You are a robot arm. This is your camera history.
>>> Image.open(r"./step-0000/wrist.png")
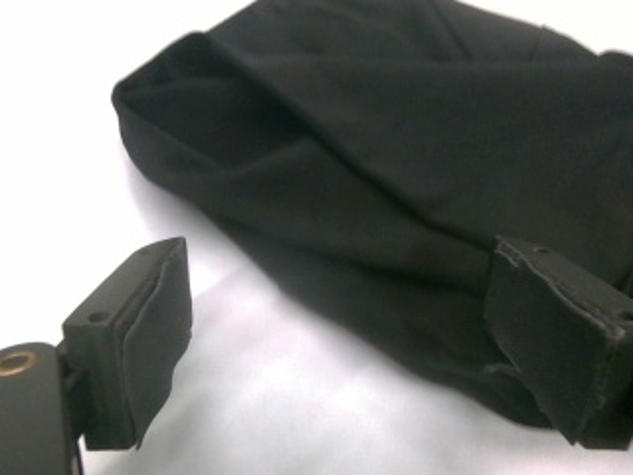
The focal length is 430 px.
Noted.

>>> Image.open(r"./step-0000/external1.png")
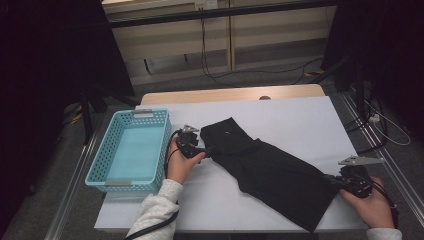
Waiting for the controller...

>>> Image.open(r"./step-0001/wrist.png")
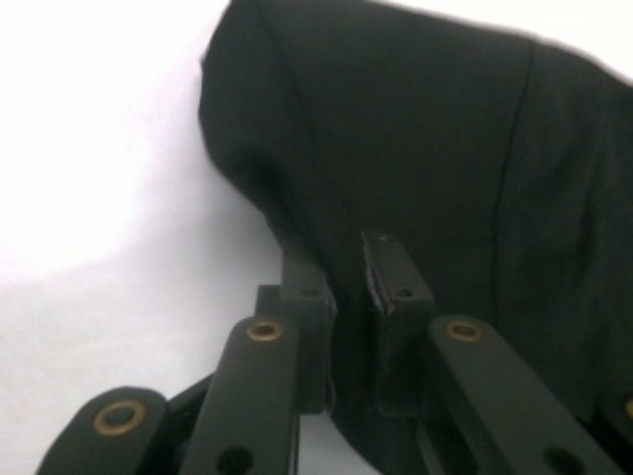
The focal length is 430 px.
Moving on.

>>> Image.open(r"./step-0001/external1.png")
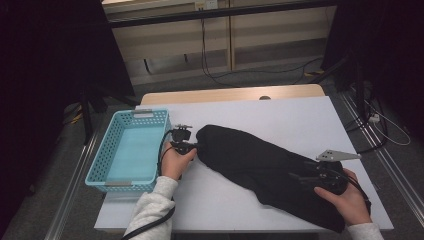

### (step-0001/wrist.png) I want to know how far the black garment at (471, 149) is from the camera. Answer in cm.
18.2 cm from the camera.

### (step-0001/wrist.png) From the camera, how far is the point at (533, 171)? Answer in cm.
Approximately 19.0 cm.

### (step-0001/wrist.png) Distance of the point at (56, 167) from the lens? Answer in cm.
The depth is 11.7 cm.

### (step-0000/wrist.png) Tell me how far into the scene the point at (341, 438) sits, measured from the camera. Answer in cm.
I'd say 12.8 cm.

